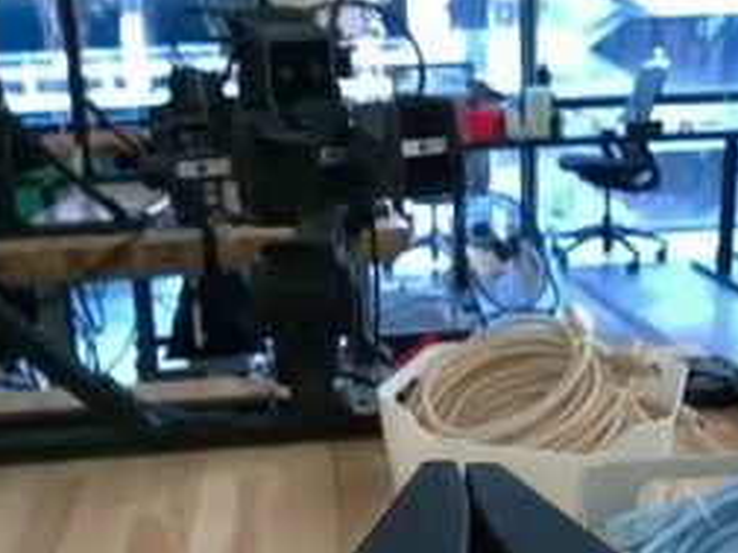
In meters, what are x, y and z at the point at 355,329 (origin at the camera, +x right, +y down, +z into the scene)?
(-0.010, 0.044, 0.784)

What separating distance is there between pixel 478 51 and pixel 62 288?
293.3 cm

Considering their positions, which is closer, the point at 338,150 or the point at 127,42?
the point at 338,150

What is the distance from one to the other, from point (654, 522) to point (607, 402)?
145 millimetres

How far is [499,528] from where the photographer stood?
0.090 m

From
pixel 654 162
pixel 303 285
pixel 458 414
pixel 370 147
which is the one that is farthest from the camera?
pixel 654 162

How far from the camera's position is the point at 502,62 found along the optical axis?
14.134 ft

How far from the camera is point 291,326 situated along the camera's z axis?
776 mm

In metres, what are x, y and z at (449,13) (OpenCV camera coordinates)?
(0.355, -1.144, 4.271)

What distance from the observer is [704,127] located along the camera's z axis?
4331mm

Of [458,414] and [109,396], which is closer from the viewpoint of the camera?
[458,414]

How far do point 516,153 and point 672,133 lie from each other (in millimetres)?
702

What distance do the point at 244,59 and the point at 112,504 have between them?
319mm

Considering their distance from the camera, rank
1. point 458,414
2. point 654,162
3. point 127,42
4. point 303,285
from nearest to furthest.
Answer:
1. point 458,414
2. point 303,285
3. point 127,42
4. point 654,162

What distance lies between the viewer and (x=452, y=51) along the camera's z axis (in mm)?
4295

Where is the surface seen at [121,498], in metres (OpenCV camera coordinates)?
(-0.177, 0.160, 0.678)

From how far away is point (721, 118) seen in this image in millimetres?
4412

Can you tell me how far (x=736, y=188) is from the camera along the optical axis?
14.571 feet

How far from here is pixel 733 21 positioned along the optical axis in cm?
435.3

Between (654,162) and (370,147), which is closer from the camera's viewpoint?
(370,147)

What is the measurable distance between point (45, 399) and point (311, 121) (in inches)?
16.77

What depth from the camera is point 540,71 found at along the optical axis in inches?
169.90

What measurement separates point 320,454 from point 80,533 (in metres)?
0.196
